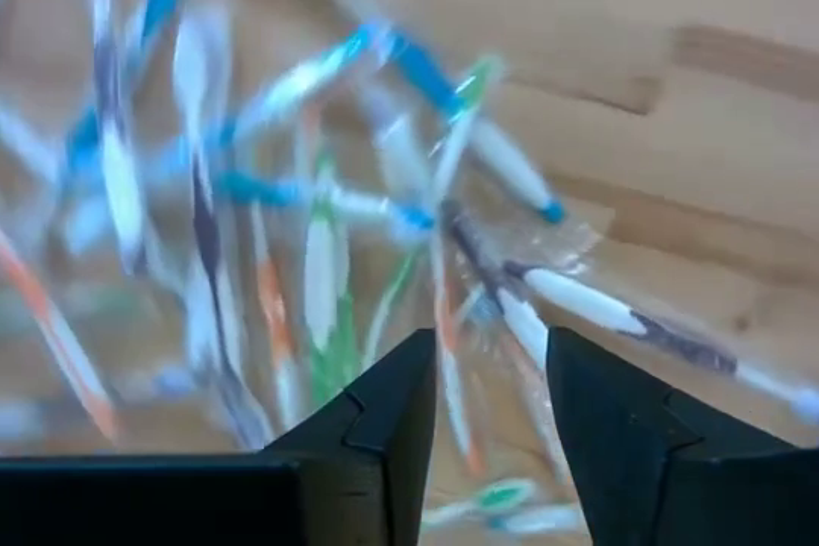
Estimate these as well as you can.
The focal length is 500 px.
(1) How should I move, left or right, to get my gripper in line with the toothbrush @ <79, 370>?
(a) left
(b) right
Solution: a
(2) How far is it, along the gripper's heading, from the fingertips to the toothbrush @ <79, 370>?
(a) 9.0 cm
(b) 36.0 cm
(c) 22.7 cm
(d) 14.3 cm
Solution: d
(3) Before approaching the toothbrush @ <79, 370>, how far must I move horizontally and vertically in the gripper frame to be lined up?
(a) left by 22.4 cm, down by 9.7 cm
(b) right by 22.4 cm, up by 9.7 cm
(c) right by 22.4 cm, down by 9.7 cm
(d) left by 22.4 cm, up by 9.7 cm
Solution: a
